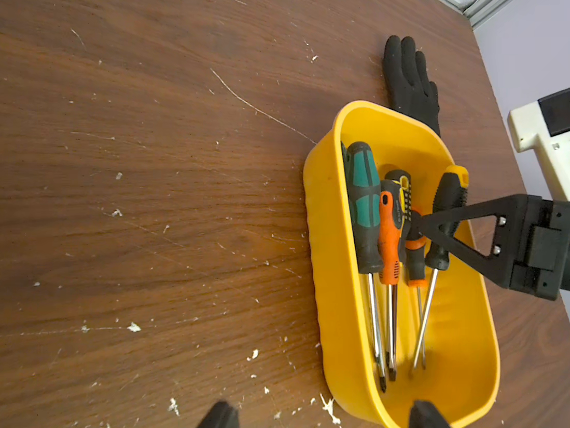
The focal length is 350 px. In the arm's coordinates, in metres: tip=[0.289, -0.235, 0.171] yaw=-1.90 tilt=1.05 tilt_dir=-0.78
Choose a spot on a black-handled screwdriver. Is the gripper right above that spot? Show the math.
Black-handled screwdriver: at (452, 190)
Where the gripper would land: (161, 392)
Offset right in the picture ≈ 0.201 m
Offset up in the picture ≈ 0.150 m
Picture right, in the arm's axes = (cos(yaw), sin(yaw)) = (cos(-1.90), sin(-1.90)) = (-0.323, -0.946)
Picture up, in the arm's axes = (-sin(yaw), cos(yaw)) = (0.946, -0.323)
Move = offset right × picture right + offset up × picture up = 0.201 × (-0.323, -0.946) + 0.150 × (0.946, -0.323) = (0.077, -0.239) m
Goal = tip + move = (0.289, -0.235) + (0.077, -0.239) = (0.366, -0.474) m
Distance to move = √(0.077² + (-0.239)²) = 0.251 m
Lined up (within 0.02 m)? 0.251 ≥ 0.02, so no
